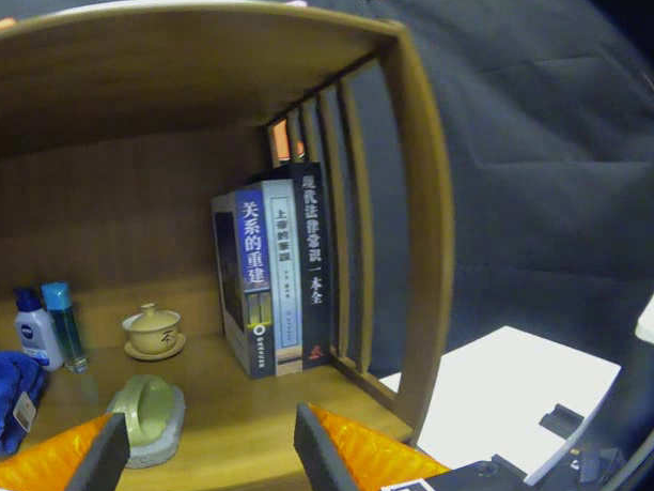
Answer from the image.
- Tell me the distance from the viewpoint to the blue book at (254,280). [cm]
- Looks like 38.3 centimeters.
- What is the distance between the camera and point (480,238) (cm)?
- Roughly 116.5 centimeters from the viewpoint.
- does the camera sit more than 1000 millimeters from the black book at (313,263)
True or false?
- false
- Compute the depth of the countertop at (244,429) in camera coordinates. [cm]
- 29.0 centimeters or so.
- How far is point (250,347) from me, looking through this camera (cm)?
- 39.0 centimeters or so.
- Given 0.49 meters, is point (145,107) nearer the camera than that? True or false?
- true
